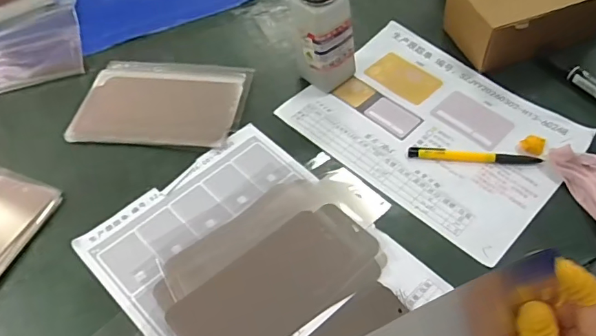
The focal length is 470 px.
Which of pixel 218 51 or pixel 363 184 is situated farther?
pixel 218 51

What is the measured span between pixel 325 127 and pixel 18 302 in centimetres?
32.3

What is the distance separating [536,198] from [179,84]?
0.417 meters

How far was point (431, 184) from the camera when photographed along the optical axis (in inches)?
18.21

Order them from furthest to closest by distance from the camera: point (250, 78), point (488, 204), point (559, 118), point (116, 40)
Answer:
point (116, 40) > point (250, 78) > point (559, 118) > point (488, 204)

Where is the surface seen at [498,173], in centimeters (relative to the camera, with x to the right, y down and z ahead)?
(21.0, 0.6, 45.9)

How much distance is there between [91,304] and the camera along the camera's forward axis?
0.436 meters

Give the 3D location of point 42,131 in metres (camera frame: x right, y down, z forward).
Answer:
(-0.264, -0.035, 0.561)

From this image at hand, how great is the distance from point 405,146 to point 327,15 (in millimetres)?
155

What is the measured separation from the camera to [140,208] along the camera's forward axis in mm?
490

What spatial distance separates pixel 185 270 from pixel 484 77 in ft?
1.293

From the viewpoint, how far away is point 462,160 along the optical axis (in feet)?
1.542

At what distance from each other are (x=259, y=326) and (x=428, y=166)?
23.1 centimetres

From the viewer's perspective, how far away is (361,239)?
17.06 inches

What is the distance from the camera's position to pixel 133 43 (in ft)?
2.112

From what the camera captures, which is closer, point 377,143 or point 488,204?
point 488,204

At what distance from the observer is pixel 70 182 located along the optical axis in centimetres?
51.6

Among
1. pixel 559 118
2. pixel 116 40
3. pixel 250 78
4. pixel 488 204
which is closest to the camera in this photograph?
pixel 488 204

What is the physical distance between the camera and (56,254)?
0.466 meters

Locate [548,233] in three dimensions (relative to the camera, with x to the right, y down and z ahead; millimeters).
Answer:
(241, 62, 408)

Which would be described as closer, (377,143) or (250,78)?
(377,143)

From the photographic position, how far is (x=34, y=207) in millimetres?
494

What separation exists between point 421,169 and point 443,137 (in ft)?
0.170
